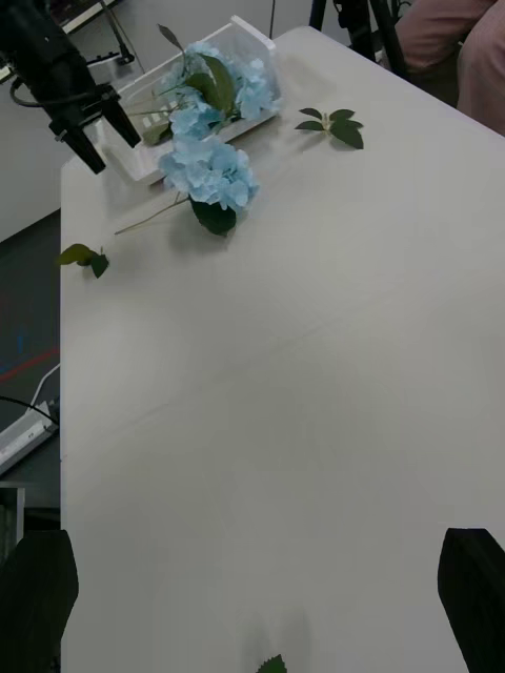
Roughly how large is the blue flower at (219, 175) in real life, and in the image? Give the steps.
Physical size ≈ 14.3 cm
Edge pixels: (172, 152), (254, 193)
Size in the image = √((254 − 172)² + (193 − 152)²) = 92 px
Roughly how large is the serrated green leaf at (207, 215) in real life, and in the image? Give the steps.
Physical size ≈ 7.3 cm
Edge pixels: (192, 209), (234, 226)
Size in the image = √((234 − 192)² + (226 − 209)²) = 45 px
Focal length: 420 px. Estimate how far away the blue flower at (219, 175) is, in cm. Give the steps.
Distance from the camera = focal length × physical size ÷ size in the image = 420 × 14.3 ÷ 92 = 65.3 cm
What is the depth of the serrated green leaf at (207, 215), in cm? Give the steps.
Distance from the camera = focal length × physical size ÷ size in the image = 420 × 7.3 ÷ 45 = 68.1 cm
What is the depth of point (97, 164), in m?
0.592
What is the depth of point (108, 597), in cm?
41.4
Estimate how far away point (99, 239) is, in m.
0.813
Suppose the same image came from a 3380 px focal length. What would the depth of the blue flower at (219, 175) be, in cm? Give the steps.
Distance from the camera = focal length × physical size ÷ size in the image = 3380 × 14.3 ÷ 92 = 525.4 cm
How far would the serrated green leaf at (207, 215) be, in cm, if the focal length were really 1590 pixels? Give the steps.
Distance from the camera = focal length × physical size ÷ size in the image = 1590 × 7.3 ÷ 45 = 257.9 cm
